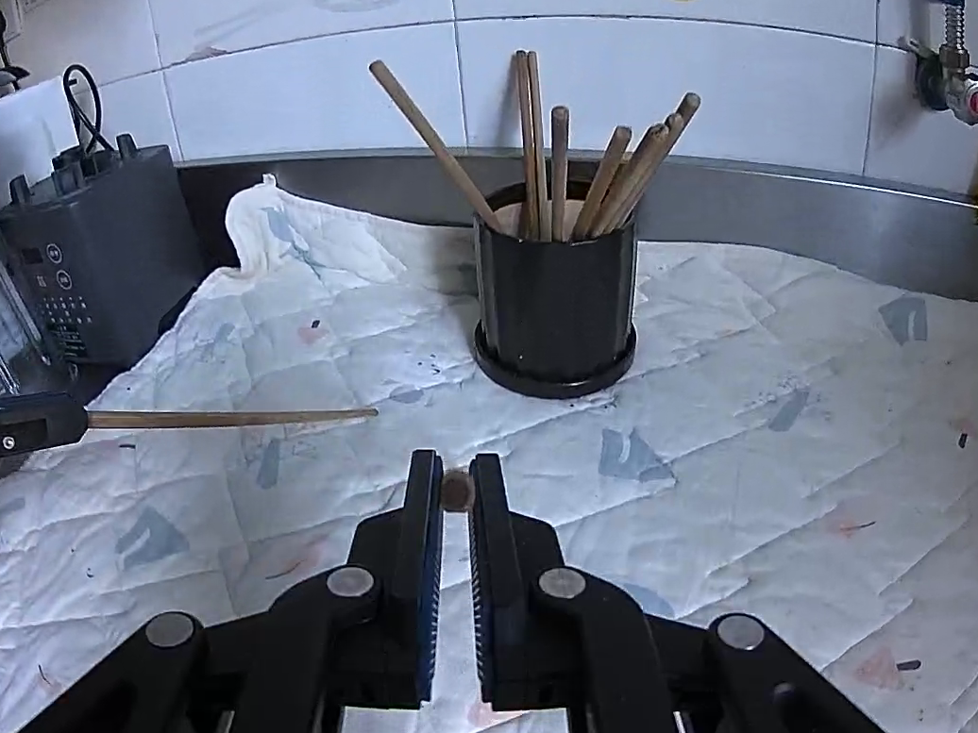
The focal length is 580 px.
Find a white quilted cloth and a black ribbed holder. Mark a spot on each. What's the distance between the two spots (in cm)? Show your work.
White quilted cloth: pixel (900, 477), depth ≈ 25.8 cm
Black ribbed holder: pixel (553, 332), depth ≈ 34.6 cm
Gap across the image ≈ 22.4 cm
Depth gap = 34.6 - 25.8 = 8.8 cm
Total distance = √(gap across the image² + depth gap²) = √(22.4² + 8.8²) = 24.1 cm
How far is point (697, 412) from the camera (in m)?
0.337
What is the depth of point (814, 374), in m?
0.345
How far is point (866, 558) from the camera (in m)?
0.222
